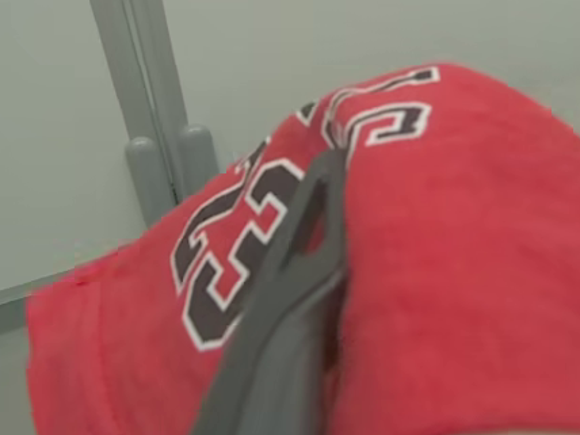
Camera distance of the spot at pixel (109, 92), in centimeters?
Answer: 78.7 cm.
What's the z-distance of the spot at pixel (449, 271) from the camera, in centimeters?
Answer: 7.5 cm.
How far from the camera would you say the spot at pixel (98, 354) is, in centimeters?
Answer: 13.9 cm.
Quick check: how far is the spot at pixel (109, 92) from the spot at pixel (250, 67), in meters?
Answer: 0.170 m.
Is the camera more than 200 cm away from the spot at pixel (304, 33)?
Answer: No.
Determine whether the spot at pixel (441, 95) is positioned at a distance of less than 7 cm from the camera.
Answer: No.
